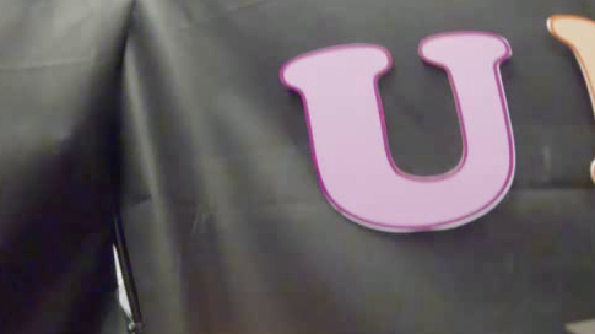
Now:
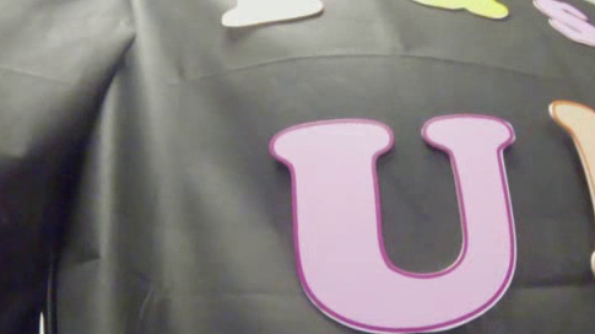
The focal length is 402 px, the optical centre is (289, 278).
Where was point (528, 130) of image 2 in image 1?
[526, 44]
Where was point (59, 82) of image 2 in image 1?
[80, 63]
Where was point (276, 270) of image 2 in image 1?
[301, 182]
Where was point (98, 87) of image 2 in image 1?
[116, 53]
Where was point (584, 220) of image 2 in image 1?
[586, 129]
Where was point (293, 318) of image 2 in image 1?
[319, 221]
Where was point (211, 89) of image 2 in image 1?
[220, 29]
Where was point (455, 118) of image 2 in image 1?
[450, 36]
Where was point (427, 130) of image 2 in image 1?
[424, 50]
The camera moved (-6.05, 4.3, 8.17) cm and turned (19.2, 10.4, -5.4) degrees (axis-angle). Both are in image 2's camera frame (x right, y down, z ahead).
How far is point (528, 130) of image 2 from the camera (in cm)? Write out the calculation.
In image 1: (526, 44)
Lens distortion: too large to triangulate
Depth ≈ 44.8 cm
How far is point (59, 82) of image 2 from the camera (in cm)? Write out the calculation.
In image 1: (80, 63)
Lens distortion: too large to triangulate
Depth ≈ 33.9 cm
